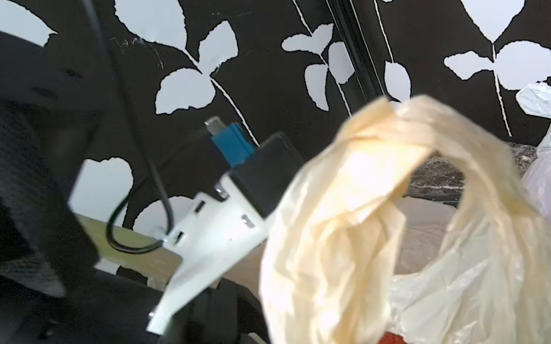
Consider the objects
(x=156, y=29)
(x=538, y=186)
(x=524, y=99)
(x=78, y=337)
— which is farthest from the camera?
(x=156, y=29)

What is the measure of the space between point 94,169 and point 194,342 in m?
0.484

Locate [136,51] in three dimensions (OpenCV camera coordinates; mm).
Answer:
(-187, -161, 581)

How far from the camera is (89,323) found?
166 millimetres

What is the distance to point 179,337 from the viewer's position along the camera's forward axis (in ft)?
0.508

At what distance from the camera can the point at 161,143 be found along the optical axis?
2.035 feet

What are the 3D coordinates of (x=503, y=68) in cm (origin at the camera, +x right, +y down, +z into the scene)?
(34.3, -14.6, 48.6)

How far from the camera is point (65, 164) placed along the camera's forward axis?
0.476ft

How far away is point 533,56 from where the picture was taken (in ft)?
1.428

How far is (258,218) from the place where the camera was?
173 millimetres

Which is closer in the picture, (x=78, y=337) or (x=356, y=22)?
(x=78, y=337)

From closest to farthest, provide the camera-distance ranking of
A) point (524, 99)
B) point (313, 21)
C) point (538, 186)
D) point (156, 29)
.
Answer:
point (538, 186), point (524, 99), point (156, 29), point (313, 21)

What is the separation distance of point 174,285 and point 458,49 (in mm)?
544

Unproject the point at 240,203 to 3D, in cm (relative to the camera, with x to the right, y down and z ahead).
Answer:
(-1.4, 1.3, 17.7)

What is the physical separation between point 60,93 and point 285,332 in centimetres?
11.1

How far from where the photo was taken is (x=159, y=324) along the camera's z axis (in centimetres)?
16.4

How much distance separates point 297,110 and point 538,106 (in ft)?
1.422

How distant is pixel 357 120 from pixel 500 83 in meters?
0.539

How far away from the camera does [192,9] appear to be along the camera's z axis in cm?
59.9

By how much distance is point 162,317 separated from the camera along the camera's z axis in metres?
0.164

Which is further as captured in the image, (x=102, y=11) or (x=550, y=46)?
(x=102, y=11)

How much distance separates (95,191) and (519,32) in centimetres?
63.1

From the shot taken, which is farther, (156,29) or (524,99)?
(156,29)
